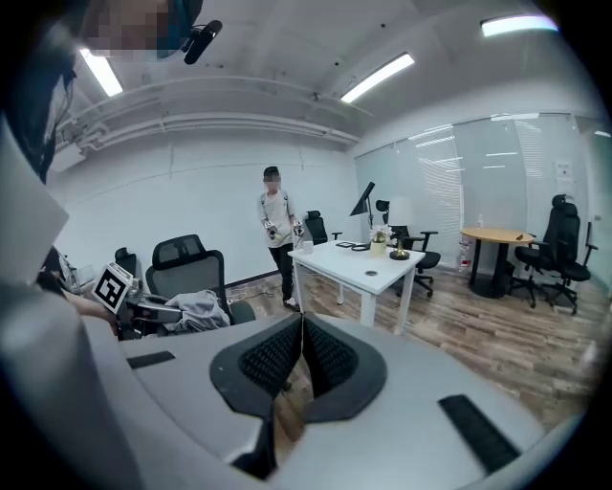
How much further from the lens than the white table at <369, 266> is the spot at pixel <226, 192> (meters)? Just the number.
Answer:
1.48
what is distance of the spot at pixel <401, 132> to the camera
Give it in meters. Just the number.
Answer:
2.12
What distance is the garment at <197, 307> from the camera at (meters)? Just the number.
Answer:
0.24
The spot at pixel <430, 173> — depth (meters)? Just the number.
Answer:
1.92
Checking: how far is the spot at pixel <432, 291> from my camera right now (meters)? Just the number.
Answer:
1.38
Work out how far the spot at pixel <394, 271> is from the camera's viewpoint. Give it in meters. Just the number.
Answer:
0.67
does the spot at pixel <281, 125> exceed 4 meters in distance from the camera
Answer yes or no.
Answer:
no
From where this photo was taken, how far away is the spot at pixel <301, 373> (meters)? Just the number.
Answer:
0.85
